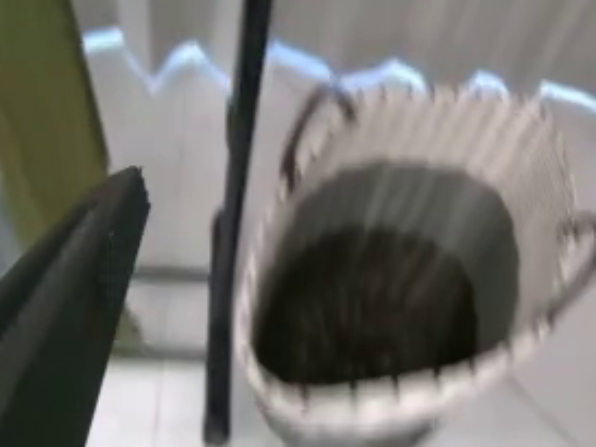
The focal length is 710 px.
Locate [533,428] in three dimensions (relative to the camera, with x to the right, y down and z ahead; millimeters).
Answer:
(397, 346, 1168)

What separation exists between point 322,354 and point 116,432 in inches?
12.89

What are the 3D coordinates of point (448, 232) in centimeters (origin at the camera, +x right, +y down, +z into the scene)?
(25.1, 1.4, 116.2)

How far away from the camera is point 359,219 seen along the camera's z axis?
1149 mm

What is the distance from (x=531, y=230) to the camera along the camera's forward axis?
3.218 ft

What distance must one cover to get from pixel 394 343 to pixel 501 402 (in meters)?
0.21

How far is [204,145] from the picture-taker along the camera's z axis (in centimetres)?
138.4

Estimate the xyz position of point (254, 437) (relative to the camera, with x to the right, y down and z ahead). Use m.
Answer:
(-0.065, 0.326, 1.096)

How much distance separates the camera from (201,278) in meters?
1.23

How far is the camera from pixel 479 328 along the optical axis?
1.07m

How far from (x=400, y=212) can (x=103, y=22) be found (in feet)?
2.40

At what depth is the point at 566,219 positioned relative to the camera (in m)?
0.83

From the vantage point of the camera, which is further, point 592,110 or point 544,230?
point 592,110

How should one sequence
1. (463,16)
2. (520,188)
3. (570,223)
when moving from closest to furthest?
1. (570,223)
2. (520,188)
3. (463,16)

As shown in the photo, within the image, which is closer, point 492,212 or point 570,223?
point 570,223

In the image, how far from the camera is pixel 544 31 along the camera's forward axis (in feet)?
4.75

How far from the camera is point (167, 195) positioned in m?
1.31

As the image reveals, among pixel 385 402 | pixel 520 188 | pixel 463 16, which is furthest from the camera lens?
pixel 463 16

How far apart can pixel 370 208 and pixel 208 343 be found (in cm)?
33.6

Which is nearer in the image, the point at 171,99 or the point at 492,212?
the point at 492,212

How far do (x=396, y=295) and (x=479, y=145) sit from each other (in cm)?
31.7

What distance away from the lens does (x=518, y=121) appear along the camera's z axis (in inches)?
38.53

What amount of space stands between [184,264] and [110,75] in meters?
0.45
